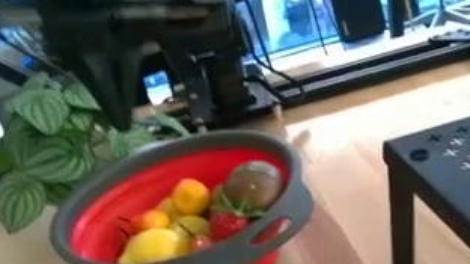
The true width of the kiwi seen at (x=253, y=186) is 4 centimetres.
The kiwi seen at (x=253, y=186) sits 36 centimetres from the camera.
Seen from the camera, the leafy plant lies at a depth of 50 centimetres.
